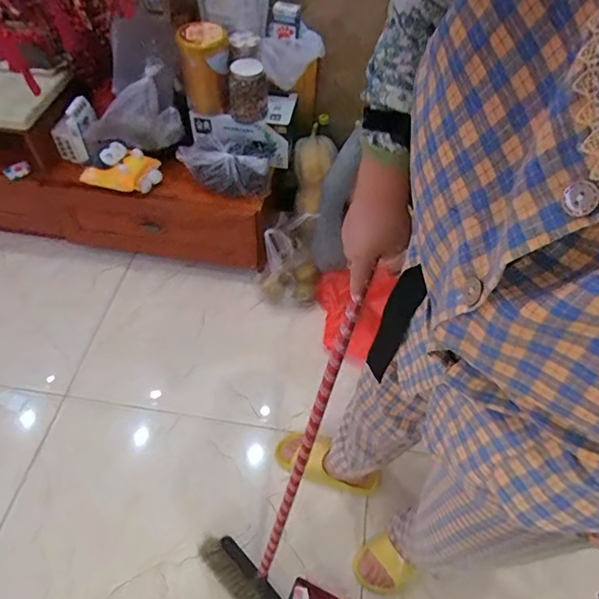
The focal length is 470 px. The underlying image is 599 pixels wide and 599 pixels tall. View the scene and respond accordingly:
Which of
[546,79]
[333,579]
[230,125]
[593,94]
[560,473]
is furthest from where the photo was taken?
[230,125]

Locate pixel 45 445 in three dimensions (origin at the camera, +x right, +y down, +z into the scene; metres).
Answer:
(-0.618, 0.356, 1.136)

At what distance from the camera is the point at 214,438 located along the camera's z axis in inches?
46.26

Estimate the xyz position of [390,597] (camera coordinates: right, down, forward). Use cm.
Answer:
(19.0, 62.4, 98.0)

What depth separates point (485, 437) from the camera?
1.200 ft

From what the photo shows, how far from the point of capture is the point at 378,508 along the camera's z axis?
1030 mm

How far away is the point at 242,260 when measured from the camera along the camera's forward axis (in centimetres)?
145.0

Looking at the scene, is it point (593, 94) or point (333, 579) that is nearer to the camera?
point (593, 94)

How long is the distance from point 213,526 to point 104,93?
114.1 cm

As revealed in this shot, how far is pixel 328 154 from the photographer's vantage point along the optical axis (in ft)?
4.676

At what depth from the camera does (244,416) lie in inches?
47.65

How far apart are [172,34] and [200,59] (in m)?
0.179

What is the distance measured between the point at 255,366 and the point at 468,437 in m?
0.954

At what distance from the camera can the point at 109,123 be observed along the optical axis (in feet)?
3.882

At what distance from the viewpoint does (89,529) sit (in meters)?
1.030

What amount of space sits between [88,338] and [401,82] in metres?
1.201

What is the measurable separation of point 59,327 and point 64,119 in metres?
0.563

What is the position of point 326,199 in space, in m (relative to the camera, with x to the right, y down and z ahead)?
(0.078, -0.292, 1.365)

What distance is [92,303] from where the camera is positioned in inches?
54.51

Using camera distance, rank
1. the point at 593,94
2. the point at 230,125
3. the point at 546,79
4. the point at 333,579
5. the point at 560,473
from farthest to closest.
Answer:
the point at 230,125
the point at 333,579
the point at 560,473
the point at 546,79
the point at 593,94

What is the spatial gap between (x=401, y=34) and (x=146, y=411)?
1.069 m

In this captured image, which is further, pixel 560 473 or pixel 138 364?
pixel 138 364

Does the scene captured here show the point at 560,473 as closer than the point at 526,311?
No
